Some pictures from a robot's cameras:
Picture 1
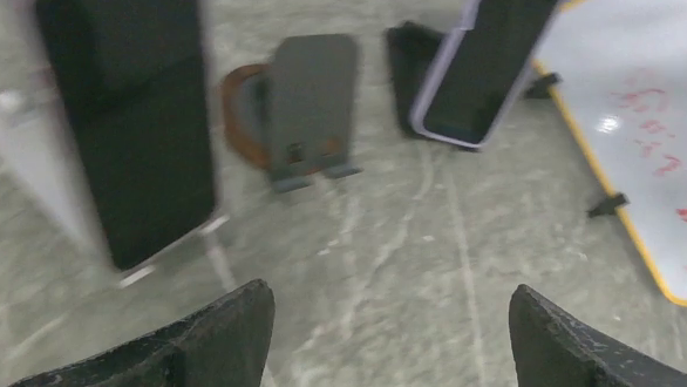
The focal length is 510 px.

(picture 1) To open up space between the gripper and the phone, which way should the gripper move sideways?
Left
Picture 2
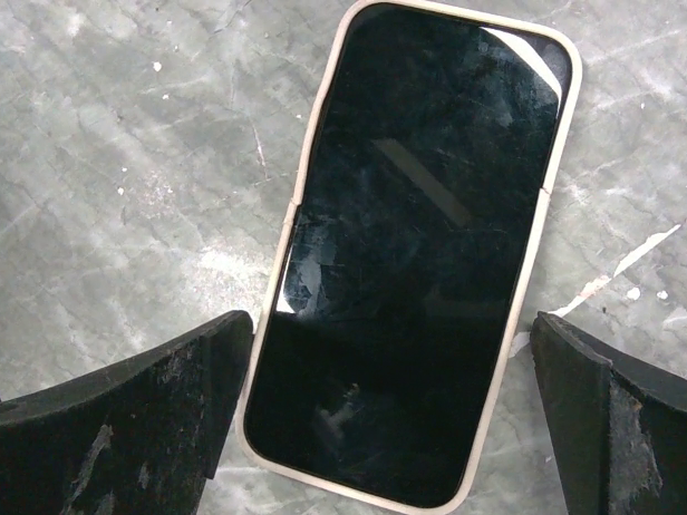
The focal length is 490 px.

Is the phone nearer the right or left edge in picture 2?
Right
